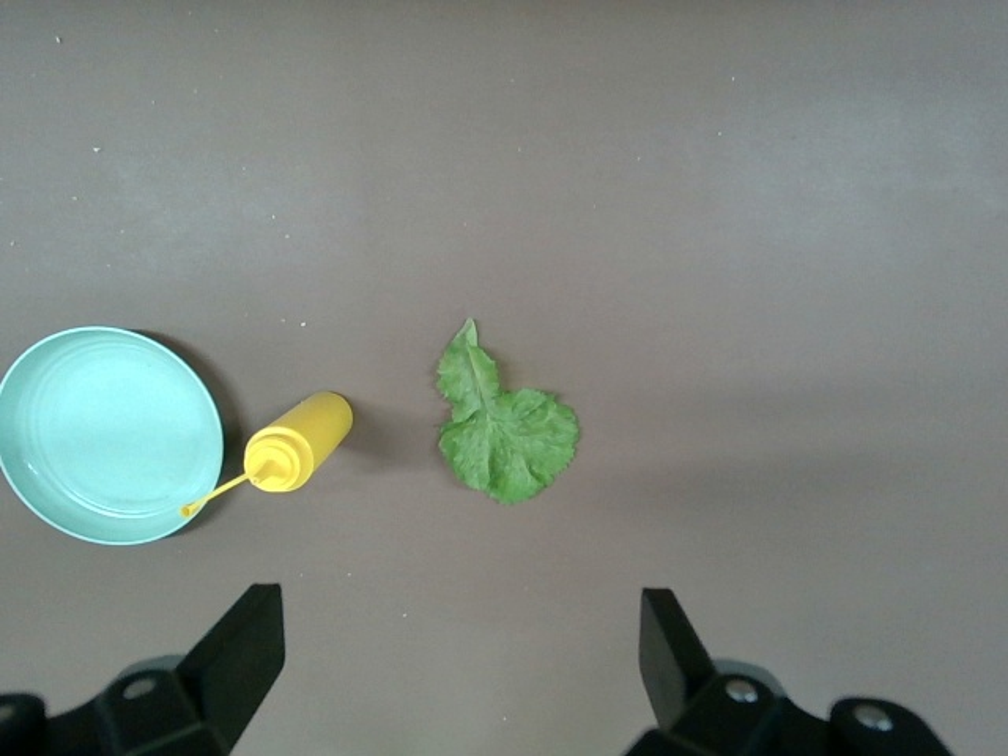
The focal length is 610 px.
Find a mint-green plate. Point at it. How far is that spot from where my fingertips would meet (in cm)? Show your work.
Where the fingertips would meet: at (467, 602), depth ≈ 16.4 cm
Mint-green plate: at (111, 424), depth ≈ 54.8 cm
Ahead = object depth - fingertip depth = 54.8 - 16.4 = 38.4 cm
Right of the fingertips ≈ -34.9 cm
Down from the fingertips ≈ -2.0 cm
Straight-line distance = √(ahead² + right² + down²) = √(38.4² + (-34.9)² + (-2.0)²) = 51.9 cm
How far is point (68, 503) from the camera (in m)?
0.55
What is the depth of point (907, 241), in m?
0.54
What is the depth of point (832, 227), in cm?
53.2
